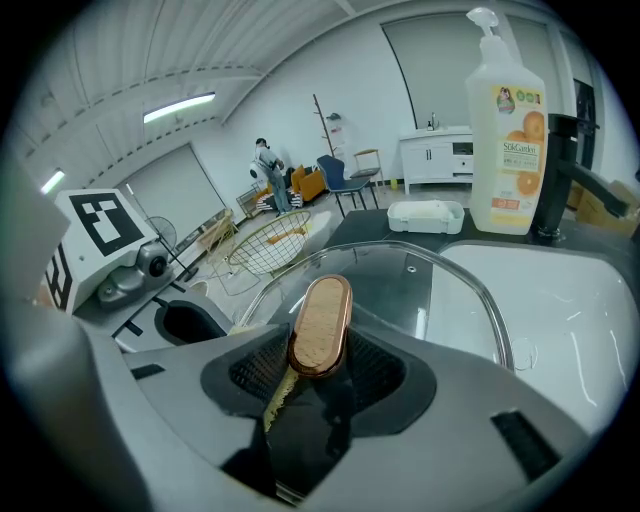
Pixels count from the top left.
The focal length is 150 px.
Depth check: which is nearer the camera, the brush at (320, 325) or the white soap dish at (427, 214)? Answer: brush
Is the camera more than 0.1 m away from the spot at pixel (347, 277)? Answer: Yes
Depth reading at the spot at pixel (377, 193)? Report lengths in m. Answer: 2.194
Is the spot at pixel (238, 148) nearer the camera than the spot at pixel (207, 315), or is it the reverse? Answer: spot at pixel (207, 315)
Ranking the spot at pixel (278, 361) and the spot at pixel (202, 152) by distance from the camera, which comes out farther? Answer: spot at pixel (202, 152)
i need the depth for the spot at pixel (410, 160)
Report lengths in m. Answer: 1.578
